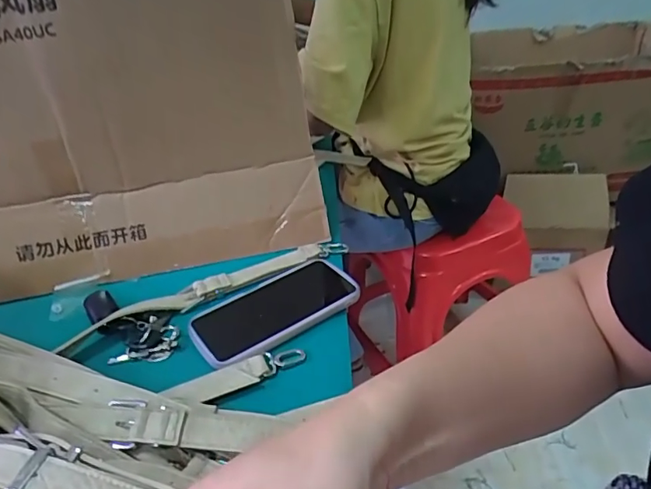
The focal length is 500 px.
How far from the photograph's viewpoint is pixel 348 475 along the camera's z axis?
7.92 inches

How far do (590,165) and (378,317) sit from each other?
2.425 feet

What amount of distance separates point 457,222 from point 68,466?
850 mm

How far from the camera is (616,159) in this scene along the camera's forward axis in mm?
1392

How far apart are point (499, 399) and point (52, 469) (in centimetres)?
25.7

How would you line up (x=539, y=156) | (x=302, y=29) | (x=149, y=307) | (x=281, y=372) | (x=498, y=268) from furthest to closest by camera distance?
1. (x=539, y=156)
2. (x=302, y=29)
3. (x=498, y=268)
4. (x=149, y=307)
5. (x=281, y=372)

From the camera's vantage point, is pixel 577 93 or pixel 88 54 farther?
pixel 577 93

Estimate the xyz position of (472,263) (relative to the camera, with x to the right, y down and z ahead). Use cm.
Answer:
(30.5, 4.0, 104.4)

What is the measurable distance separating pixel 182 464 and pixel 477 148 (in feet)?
2.849

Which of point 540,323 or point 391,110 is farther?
point 391,110

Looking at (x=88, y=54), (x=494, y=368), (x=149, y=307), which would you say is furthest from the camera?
(x=88, y=54)

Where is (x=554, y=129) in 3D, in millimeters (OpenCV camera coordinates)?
(612, -306, 1340)

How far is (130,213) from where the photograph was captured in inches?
23.92

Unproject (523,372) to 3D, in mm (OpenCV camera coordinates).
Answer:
(117, 75, 296)

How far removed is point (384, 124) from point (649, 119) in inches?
34.85

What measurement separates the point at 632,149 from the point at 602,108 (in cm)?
18.4

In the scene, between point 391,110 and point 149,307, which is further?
point 391,110

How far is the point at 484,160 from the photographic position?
3.398ft

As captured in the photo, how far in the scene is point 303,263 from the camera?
1.921ft

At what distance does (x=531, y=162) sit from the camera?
1.411 m

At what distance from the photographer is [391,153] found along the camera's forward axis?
0.883 meters

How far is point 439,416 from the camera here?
249 mm

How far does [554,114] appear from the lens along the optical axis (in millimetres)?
1314
